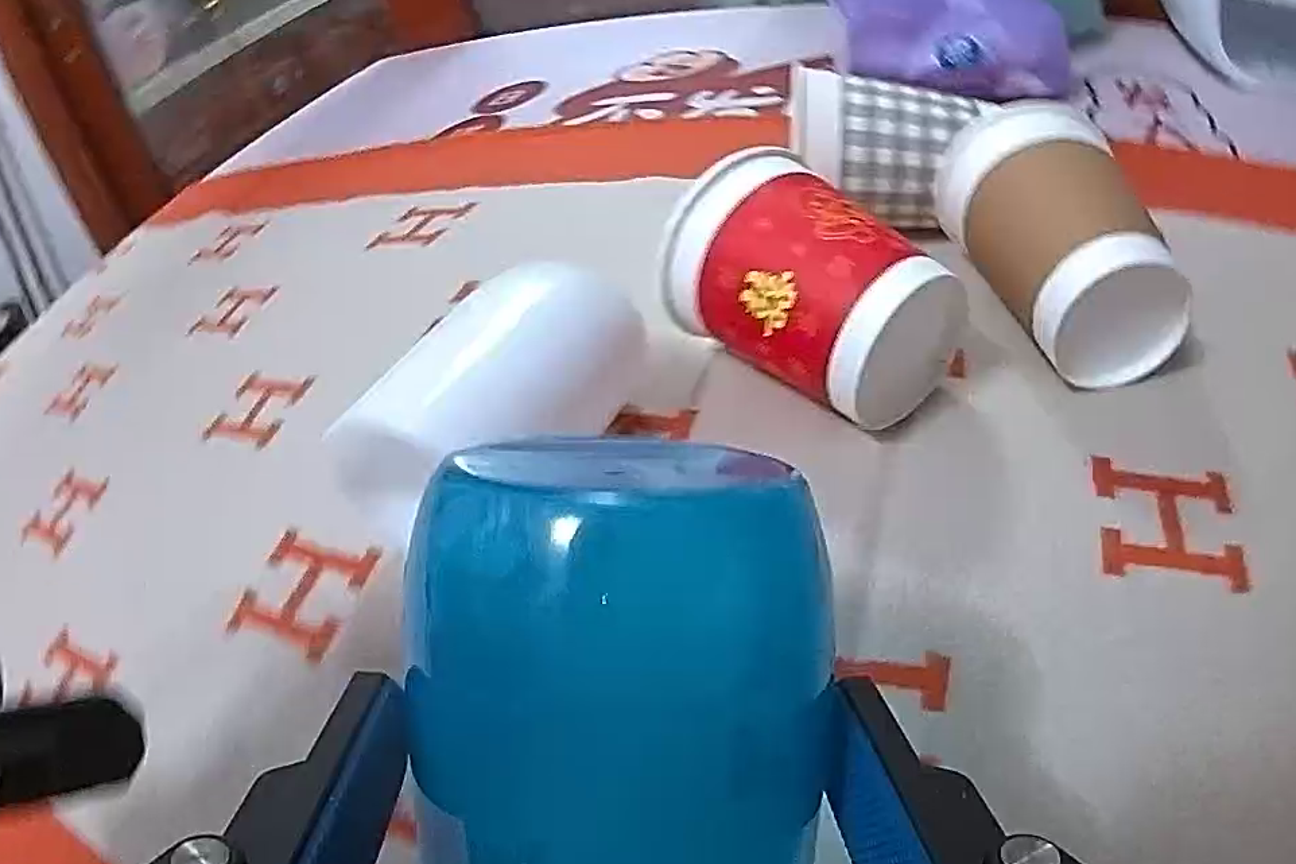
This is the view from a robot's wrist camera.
Q: If I crop a thin strip at a time from the left side, which of the brown paper cup at (1035,198) or the blue cup at (616,612) stays in the picture longer?
A: the brown paper cup
Q: If this photo were flipped top-to-bottom, would the brown paper cup at (1035,198) appear to the right or left of the blue cup at (616,612)?
A: right
Q: If the two were slid sideways, each keeping its distance from the camera, until they overlapped in the picture, which of the brown paper cup at (1035,198) or the blue cup at (616,612) would be on top?
A: the blue cup
Q: Suppose the red paper cup at (780,271) and the blue cup at (616,612) traded spots. Would the red paper cup at (780,271) then be nearer the camera than the blue cup at (616,612)?
A: yes
